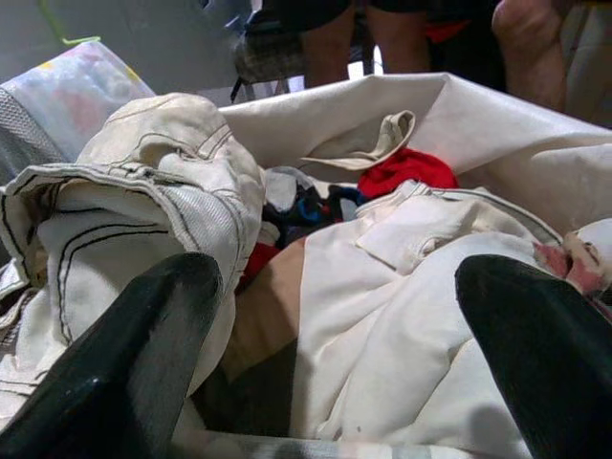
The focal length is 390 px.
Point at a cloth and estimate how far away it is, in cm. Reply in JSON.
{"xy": [408, 164], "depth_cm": 39.4}
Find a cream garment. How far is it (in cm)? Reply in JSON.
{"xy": [392, 370], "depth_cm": 17.9}
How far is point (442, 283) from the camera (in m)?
0.208
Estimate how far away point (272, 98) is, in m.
0.374
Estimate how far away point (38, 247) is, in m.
0.200
